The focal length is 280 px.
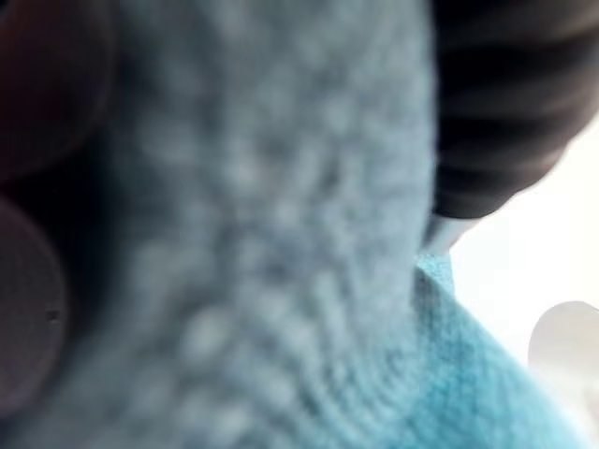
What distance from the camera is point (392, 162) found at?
0.230 feet

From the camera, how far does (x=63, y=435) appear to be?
6.3cm

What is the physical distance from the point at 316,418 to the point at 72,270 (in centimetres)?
6.9

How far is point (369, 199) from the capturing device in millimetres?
66

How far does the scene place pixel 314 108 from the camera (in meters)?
0.06

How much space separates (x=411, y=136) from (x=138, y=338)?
0.275ft

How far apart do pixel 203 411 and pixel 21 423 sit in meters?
0.04

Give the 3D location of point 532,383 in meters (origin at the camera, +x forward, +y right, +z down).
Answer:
(0.055, 0.044, 0.029)

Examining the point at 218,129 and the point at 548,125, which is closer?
the point at 218,129

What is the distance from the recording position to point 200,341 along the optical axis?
7.2 centimetres

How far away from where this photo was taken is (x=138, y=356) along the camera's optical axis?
0.225 feet

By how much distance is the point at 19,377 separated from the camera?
0.06 meters

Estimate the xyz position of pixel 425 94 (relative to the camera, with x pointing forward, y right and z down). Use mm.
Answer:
(64, 27, -31)

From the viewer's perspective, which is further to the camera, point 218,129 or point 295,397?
point 295,397

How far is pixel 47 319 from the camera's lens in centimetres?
6.7

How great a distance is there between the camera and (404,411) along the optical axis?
41mm

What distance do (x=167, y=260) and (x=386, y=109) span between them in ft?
0.20

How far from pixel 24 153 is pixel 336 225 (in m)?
0.06

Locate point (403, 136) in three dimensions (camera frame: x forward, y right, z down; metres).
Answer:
(0.071, 0.024, -0.024)

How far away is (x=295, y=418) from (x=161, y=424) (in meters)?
0.03
